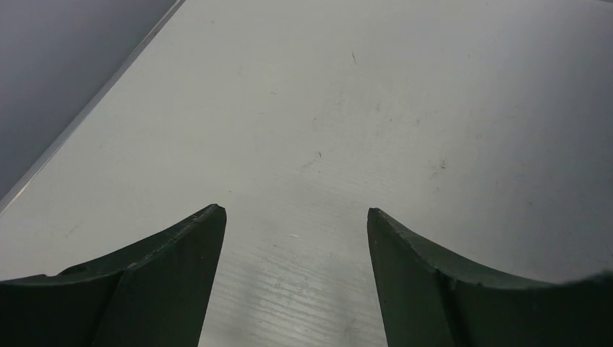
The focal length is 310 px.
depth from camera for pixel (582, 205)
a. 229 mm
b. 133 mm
a
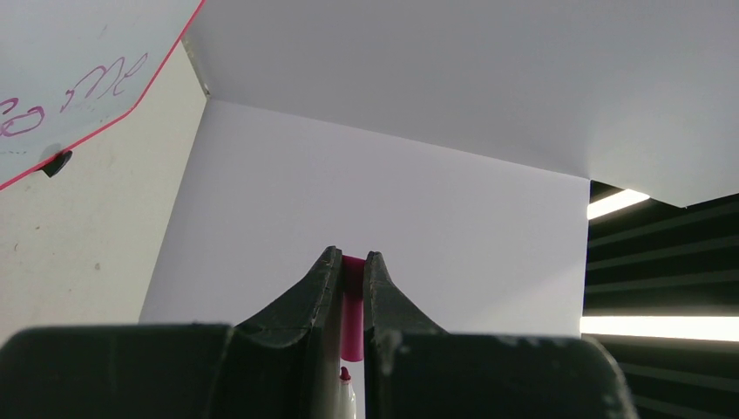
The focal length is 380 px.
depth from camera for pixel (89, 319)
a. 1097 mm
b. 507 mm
b
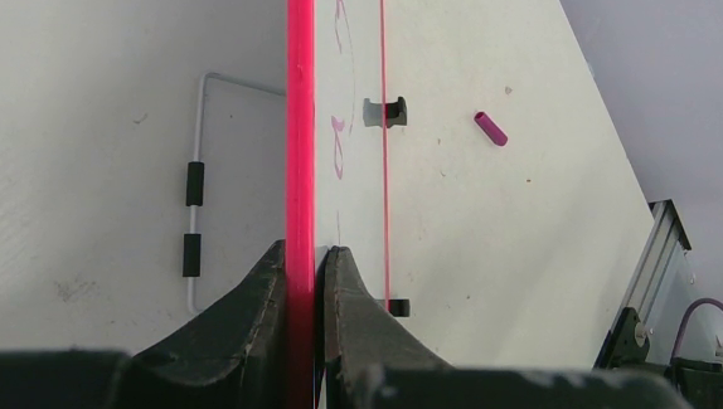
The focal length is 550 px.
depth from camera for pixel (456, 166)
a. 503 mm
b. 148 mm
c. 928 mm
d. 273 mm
a
